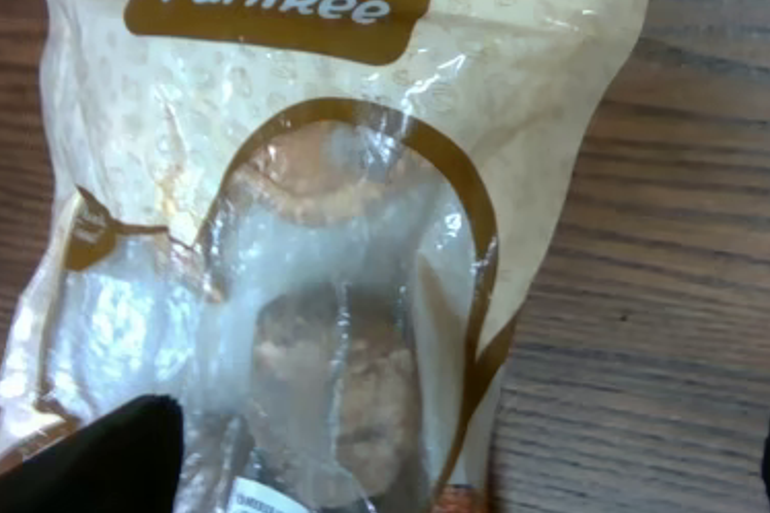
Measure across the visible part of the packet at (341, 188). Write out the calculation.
Physical size ~ 13.0 cm
Edges: (53, 162), (559, 209)
Size in the image = sqrt((559 - 53)**2 + (209 - 162)**2) = 508 px
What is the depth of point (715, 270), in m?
0.151
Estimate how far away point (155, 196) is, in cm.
15.4
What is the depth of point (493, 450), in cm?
16.8
